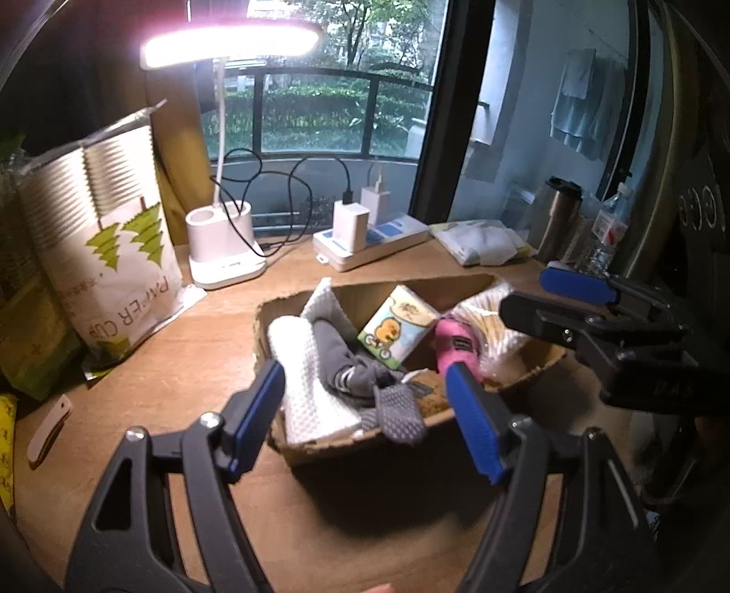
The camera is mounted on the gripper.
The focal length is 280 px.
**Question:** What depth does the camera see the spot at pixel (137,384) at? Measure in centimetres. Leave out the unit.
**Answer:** 19.6

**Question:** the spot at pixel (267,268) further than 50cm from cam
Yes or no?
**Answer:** No

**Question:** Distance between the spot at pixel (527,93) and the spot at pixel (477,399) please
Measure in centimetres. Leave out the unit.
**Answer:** 245.1

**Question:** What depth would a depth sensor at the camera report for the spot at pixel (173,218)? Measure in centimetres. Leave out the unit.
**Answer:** 33.4

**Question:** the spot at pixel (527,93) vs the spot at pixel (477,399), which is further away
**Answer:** spot at pixel (527,93)

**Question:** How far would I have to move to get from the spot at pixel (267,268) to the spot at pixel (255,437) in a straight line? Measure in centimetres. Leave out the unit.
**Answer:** 31.3

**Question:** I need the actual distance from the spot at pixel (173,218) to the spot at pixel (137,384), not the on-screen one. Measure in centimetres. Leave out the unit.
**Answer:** 25.0

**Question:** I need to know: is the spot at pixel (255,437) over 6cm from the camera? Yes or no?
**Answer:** Yes

